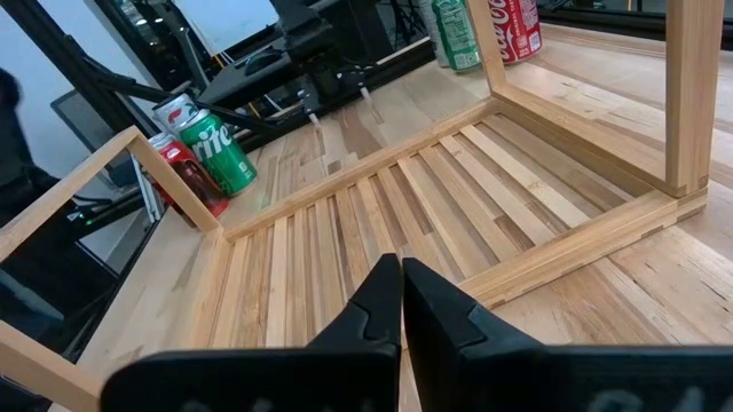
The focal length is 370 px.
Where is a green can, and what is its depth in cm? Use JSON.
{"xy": [204, 133], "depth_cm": 51.6}
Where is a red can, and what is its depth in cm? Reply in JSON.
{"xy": [515, 16], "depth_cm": 47.4}
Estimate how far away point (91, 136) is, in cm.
283.4
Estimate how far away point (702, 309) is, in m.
0.188
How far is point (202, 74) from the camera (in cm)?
283.6
